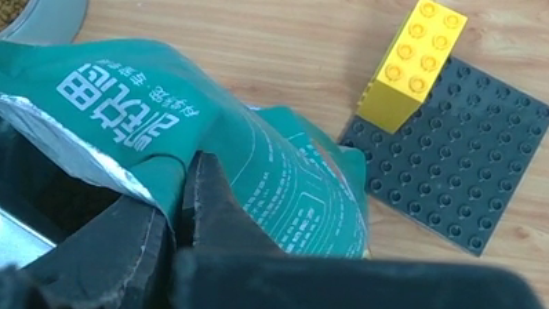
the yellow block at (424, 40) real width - 3 cm
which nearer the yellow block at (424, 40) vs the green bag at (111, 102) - the green bag
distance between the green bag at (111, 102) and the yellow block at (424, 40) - 28 cm
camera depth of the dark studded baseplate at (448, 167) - 45 cm
